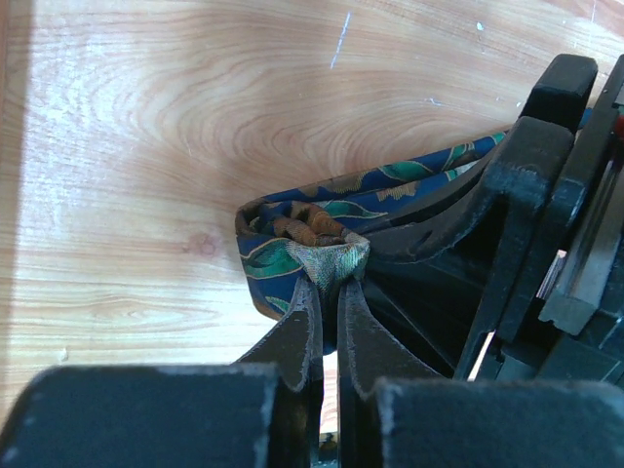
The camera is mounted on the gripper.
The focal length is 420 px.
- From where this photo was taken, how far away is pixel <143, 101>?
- 6.3 in
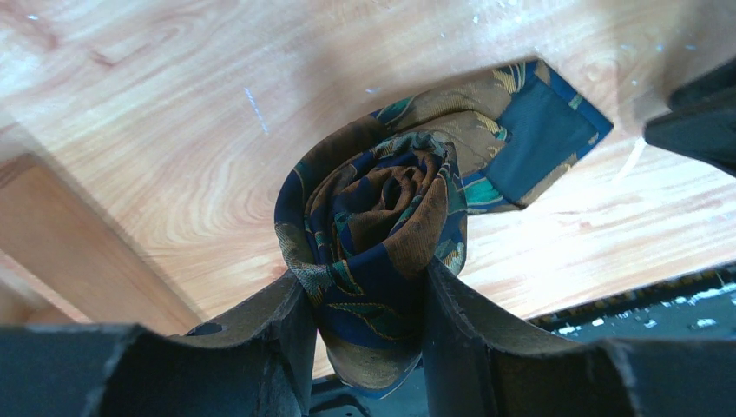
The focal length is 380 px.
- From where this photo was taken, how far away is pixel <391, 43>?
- 6.4 in
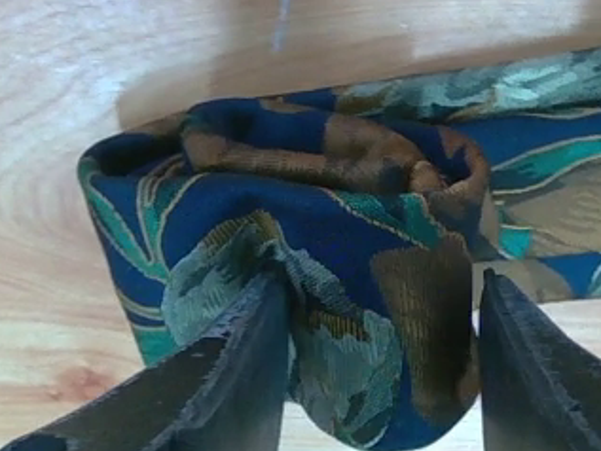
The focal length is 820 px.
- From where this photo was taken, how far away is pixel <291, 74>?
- 6.6 in
